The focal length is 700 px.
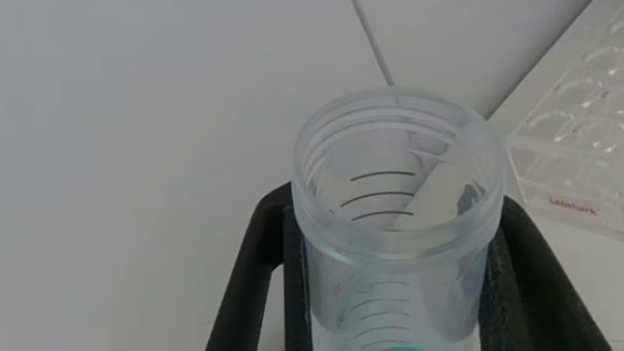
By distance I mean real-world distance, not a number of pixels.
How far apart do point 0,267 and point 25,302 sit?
27 mm

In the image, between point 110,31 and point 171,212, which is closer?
point 110,31

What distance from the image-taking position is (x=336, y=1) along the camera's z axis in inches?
19.48

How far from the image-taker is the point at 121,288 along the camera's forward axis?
436mm

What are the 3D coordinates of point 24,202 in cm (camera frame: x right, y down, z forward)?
(-15.8, 1.6, 38.4)

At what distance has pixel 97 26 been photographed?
390 millimetres

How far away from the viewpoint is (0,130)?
1.208 feet

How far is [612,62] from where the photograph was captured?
0.502m

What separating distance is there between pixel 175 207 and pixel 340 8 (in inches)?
7.14

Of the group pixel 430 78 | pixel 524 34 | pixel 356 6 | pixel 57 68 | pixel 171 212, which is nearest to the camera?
pixel 57 68

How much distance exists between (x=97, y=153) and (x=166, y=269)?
94 millimetres

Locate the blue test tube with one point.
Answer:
(393, 320)

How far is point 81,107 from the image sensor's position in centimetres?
39.4

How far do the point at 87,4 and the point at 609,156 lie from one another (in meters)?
0.327

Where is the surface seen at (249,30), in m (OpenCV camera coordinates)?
(-0.039, -0.092, 0.454)

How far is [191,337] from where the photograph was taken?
1.581 feet

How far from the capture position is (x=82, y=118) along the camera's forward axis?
0.395 m

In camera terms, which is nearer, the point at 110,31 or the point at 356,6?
the point at 110,31
